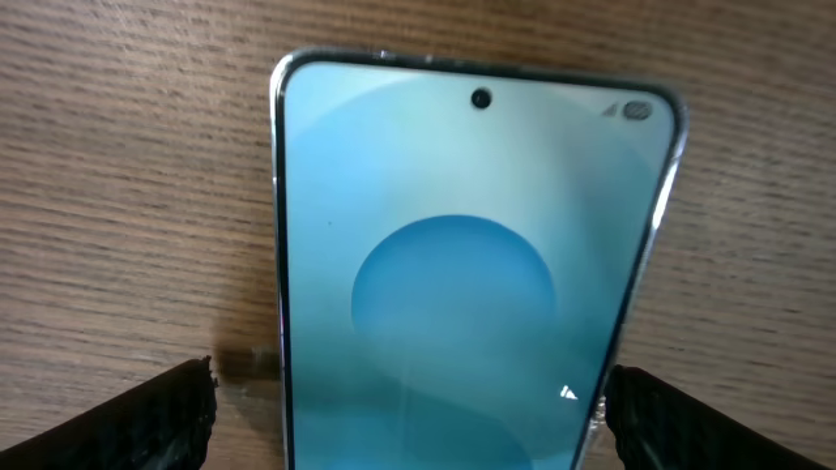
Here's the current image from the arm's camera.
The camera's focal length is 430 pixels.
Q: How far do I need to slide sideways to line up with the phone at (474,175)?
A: Right: 0.4 in
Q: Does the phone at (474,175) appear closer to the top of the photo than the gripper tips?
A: Yes
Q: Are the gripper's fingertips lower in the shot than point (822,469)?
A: No
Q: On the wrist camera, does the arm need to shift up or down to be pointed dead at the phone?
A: Up
